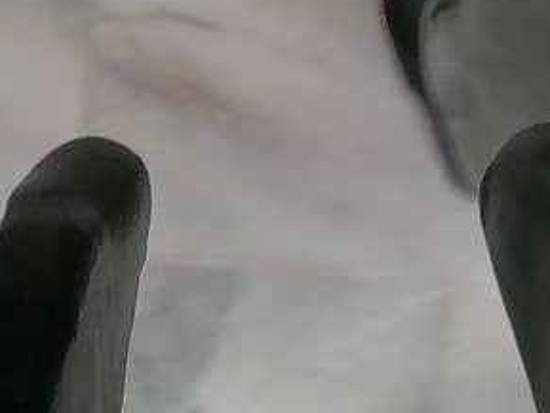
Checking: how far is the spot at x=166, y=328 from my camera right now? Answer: Roughly 65.7 centimeters.
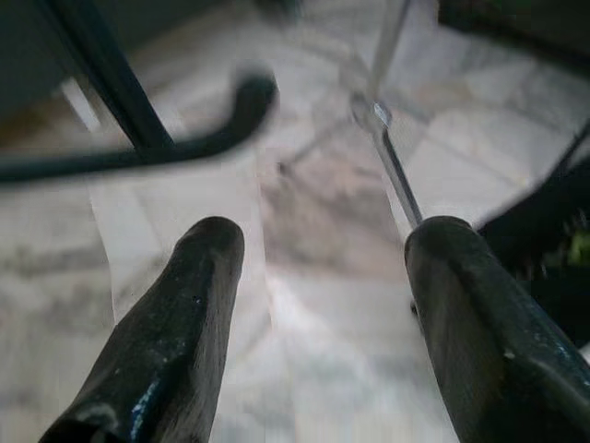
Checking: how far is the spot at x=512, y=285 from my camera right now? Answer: Roughly 6.9 centimeters.
